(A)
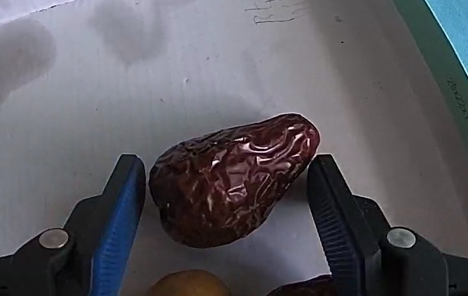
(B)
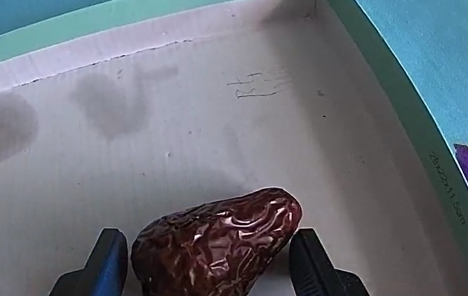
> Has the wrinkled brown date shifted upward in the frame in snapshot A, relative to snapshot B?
yes
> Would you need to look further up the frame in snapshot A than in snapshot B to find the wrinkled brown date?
yes
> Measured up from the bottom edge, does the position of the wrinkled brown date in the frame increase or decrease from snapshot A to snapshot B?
decrease
